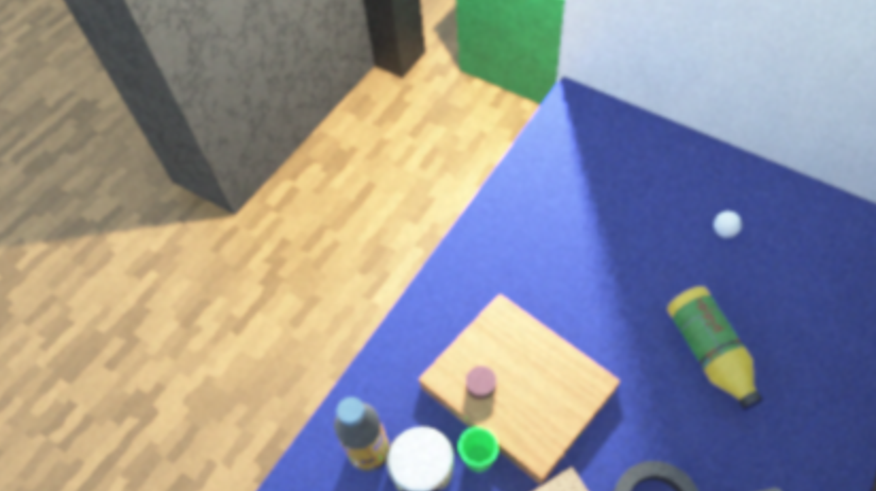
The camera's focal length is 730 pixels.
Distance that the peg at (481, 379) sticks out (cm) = 1.9
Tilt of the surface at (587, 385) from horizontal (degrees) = 0
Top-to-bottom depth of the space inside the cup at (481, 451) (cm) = 4.9
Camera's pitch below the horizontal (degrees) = 56
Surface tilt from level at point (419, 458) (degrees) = 0
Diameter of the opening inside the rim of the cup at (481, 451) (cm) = 4.5
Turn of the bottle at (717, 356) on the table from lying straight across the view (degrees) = 70
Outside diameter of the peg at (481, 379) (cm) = 4.2
